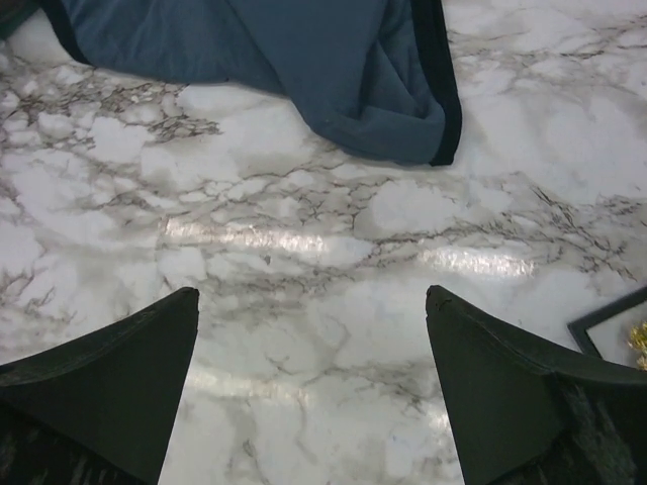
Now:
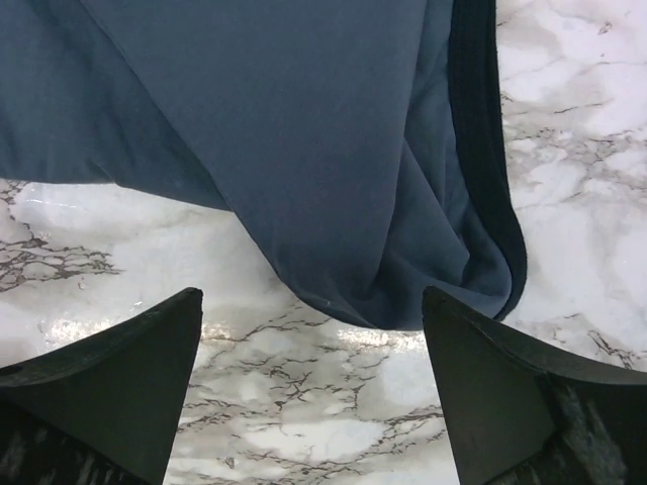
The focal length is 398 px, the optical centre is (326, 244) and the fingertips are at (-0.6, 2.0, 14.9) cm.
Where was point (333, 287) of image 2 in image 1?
[331, 107]
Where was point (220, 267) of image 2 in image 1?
[276, 131]
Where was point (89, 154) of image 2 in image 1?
[217, 63]
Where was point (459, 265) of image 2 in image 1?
[409, 108]
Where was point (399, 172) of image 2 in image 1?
[369, 51]
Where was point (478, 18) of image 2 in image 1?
out of view
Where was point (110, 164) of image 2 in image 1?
[227, 65]
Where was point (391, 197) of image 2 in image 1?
[362, 61]
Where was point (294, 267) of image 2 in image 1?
[311, 109]
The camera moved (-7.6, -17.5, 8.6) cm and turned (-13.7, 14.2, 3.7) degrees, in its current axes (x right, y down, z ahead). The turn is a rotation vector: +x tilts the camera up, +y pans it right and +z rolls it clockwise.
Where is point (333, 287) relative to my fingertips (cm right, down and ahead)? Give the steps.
Same point in image 1: (331, 107)
Lens distortion: small
Corrected for the turn = (331, 107) rotated by (13.7, -14.2, -3.7) degrees = (210, -15)
Disparity in y = -15 - 287 = -302 px
Pixels from centre = -15 - 244 = -259 px
Depth = (focal length * move down - pixels from centre * move ahead) / disparity = (398 * (-17.5) - (-259) * 8.6) / (-302) = (-6965 - (-2227.4)) / (-302) = -4737.6 / (-302) = 15.7 cm
Right of the camera = (x - centre x) * depth / focal length = (333 - 326) * 15.7 / 398 = 0.3 cm
Down from the camera = (y - centre y) * depth / focal length = (287 - 244) * 15.7 / 398 = 1.7 cm
Offset = (right, down, depth) - fingertips = (0.3, 1.7, 15.7) - (-0.6, 2.0, 14.9) = (0.9, -0.3, 0.8) cm
Between the fingers? maybe
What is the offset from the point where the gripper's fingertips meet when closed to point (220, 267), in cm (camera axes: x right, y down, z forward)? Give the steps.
Same point in image 1: (276, 131)
Lens distortion: small
Corrected for the turn = (276, 131) rotated by (13.7, -14.2, -3.7) degrees = (146, 13)
Disparity in y = 13 - 267 = -254 px
Pixels from centre = 13 - 244 = -231 px
Depth = (focal length * move down - pixels from centre * move ahead) / disparity = (398 * (-17.5) - (-231) * 8.6) / (-254) = (-6965 - (-1986.6)) / (-254) = -4978.4 / (-254) = 19.6 cm
Right of the camera = (x - centre x) * depth / focal length = (220 - 326) * 19.6 / 398 = -5.2 cm
Down from the camera = (y - centre y) * depth / focal length = (267 - 244) * 19.6 / 398 = 1.1 cm
Offset = (right, down, depth) - fingertips = (-5.2, 1.1, 19.6) - (-0.6, 2.0, 14.9) = (-4.6, -0.9, 4.7) cm
Between the fingers? no
